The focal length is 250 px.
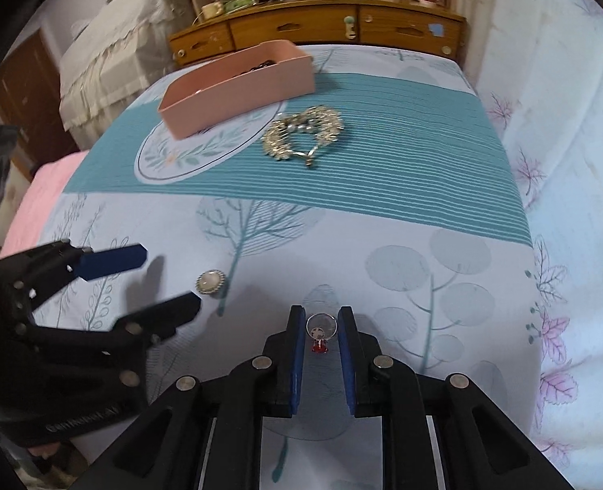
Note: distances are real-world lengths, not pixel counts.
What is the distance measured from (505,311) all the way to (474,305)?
25 mm

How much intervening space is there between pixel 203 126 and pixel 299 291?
0.222 m

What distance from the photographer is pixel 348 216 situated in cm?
15.9

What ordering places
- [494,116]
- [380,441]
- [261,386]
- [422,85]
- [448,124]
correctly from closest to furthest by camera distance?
[261,386]
[380,441]
[448,124]
[422,85]
[494,116]

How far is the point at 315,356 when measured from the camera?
121 mm

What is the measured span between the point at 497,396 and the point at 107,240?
33.6 cm

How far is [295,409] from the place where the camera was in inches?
2.61

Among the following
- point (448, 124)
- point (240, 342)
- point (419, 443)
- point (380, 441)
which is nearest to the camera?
point (419, 443)

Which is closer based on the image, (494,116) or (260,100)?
(260,100)

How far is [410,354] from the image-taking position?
112 millimetres

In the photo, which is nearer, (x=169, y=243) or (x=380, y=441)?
(x=380, y=441)

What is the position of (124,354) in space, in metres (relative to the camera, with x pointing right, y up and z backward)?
(-0.073, -0.042, -0.074)

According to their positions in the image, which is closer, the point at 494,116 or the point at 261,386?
the point at 261,386

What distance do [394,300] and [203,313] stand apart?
0.114m

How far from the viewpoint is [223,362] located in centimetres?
12.6

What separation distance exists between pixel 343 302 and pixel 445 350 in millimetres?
64

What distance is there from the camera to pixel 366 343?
91mm

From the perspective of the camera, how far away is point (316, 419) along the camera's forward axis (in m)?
0.104

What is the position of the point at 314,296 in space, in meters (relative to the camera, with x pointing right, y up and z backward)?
(0.007, -0.029, -0.137)

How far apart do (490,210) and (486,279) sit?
58mm

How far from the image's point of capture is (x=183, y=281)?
6.13 inches

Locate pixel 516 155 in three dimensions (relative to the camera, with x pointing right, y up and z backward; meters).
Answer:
(0.385, 0.171, -0.301)

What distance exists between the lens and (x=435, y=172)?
16.6 centimetres
